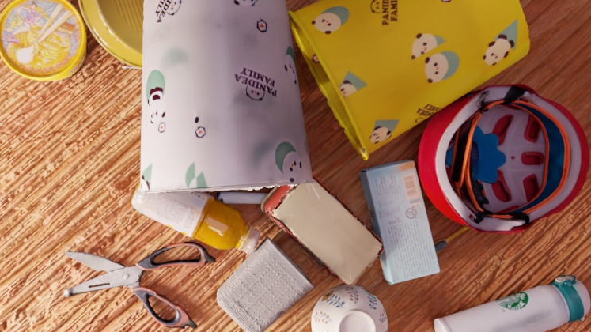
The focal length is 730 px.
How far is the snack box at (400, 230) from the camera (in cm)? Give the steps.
Opposite edges: (385, 164), (414, 279)
Physical size: about 17.7 cm
Apparent size = sqrt((414 - 385)^2 + (279 - 164)^2) = 119 px
Depth = focal length * physical size / apparent size = 730 * 17.7 / 119 = 108.6 cm
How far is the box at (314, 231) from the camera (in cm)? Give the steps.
Opposite edges: (273, 189), (365, 270)
Physical size: about 17.6 cm
Apparent size = sqrt((365 - 273)^2 + (270 - 189)^2) = 123 px
Depth = focal length * physical size / apparent size = 730 * 17.6 / 123 = 104.5 cm
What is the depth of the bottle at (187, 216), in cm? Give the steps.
Opposite edges: (138, 189), (256, 246)
Physical size: about 19.0 cm
Apparent size = sqrt((256 - 138)^2 + (246 - 189)^2) = 131 px
Depth = focal length * physical size / apparent size = 730 * 19.0 / 131 = 105.9 cm
